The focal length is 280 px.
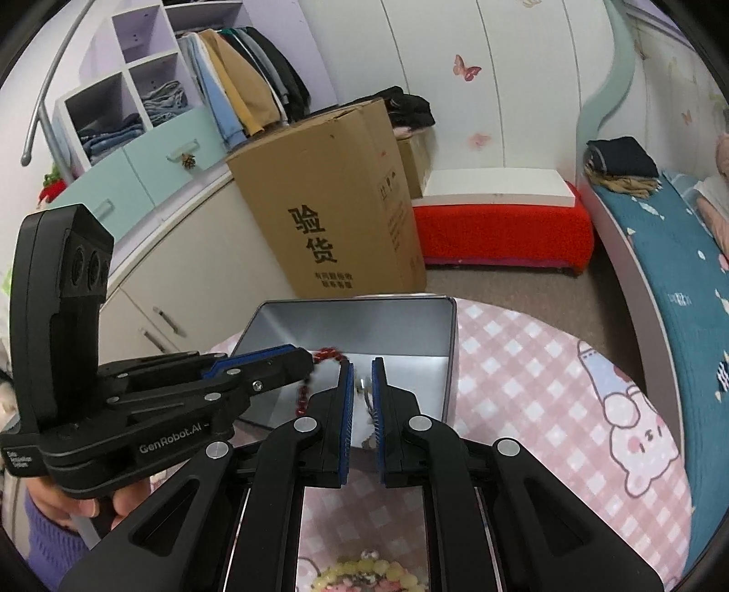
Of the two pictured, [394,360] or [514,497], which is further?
[394,360]

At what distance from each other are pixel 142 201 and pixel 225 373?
2.749 feet

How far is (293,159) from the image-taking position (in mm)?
670

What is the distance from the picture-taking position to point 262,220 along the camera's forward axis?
2.955ft

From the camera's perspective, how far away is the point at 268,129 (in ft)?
2.992

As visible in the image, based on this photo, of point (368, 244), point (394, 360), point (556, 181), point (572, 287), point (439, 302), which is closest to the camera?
point (439, 302)

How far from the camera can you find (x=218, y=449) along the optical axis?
6.5cm

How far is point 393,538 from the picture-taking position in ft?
0.414

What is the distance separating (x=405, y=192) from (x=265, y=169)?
0.493m

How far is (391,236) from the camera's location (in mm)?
836

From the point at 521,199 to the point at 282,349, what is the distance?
43.50 inches

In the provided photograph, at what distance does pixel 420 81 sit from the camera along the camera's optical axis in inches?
37.23

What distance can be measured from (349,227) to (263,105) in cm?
61.0

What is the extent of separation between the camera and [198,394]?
0.096 metres

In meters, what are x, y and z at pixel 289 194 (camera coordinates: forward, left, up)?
(0.774, 0.208, 0.321)

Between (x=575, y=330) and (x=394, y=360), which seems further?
(x=575, y=330)

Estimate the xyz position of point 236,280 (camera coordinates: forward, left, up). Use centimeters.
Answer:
(88.6, 41.5, 7.6)
